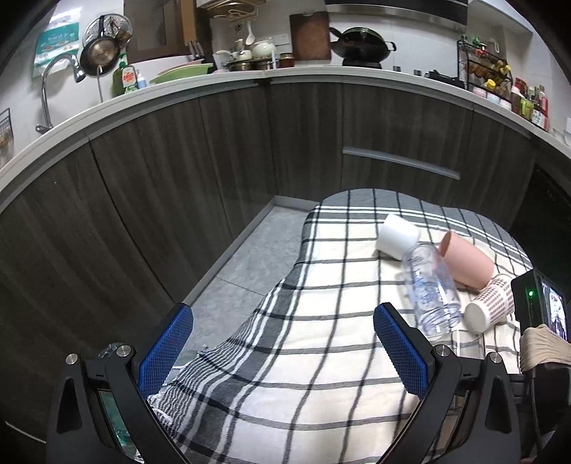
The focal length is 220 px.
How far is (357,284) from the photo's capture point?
31.7 centimetres

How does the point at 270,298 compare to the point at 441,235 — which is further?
the point at 441,235

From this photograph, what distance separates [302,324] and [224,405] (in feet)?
0.484

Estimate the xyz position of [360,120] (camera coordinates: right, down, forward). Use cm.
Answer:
(34.7, -53.9, 82.6)

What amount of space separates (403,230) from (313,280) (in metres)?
0.163

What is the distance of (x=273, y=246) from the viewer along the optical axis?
110.7 centimetres

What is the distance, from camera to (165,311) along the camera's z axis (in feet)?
2.269

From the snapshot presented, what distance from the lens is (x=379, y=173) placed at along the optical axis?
3.109 ft

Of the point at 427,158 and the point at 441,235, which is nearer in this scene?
the point at 441,235

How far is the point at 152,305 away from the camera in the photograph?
24.79 inches

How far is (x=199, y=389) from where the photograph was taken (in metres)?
0.173

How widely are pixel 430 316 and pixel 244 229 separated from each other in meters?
0.971

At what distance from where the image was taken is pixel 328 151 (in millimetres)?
996

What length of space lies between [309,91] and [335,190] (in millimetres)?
530

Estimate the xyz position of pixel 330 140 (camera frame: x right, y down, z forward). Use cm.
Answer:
(22.8, -48.5, 95.2)

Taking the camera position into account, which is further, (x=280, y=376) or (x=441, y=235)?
(x=441, y=235)

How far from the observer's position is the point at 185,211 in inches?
27.46

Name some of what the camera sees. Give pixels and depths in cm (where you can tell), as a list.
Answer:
- glass [471, 344]
- kitchen counter [250, 77]: 74.5 cm
